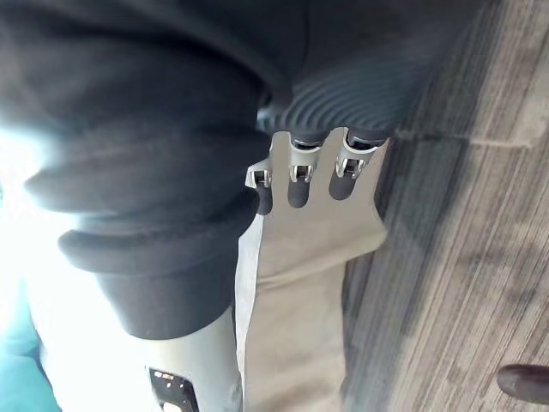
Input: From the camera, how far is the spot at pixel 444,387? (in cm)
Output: roughly 54.0 centimetres
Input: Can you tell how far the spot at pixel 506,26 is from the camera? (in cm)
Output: roughly 40.1 centimetres
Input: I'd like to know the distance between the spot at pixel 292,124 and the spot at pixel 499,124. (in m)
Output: roughly 0.531 metres
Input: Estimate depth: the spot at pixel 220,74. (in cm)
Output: roughly 4.4 centimetres
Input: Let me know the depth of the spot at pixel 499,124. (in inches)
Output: roughly 16.8 inches
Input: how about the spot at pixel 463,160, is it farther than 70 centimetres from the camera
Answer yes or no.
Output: no
